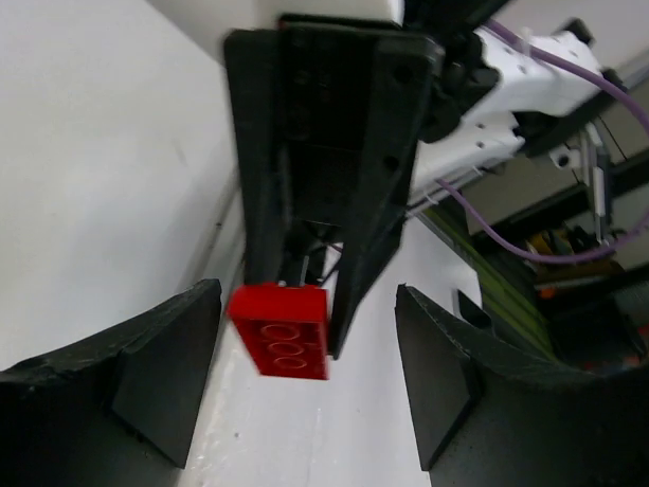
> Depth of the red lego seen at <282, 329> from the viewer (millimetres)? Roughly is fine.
148
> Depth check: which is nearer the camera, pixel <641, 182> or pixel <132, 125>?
pixel <132, 125>
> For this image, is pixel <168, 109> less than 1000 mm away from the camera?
yes
